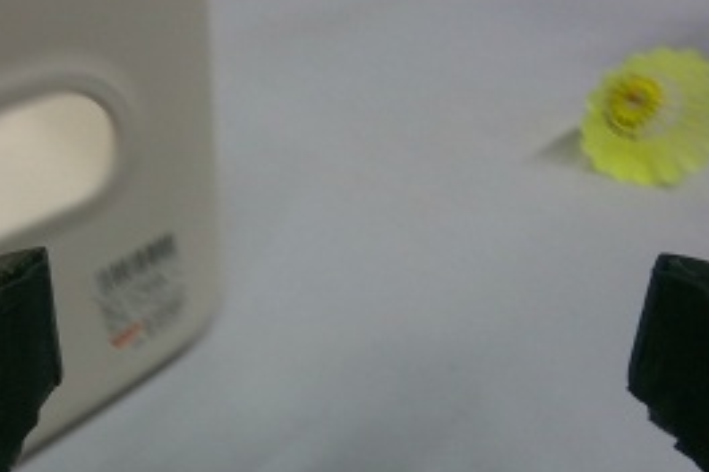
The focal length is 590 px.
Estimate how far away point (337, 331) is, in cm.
22.0
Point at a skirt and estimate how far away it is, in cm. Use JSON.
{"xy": [662, 113], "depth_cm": 28.8}
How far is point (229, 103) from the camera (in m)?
0.34
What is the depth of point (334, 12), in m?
0.45
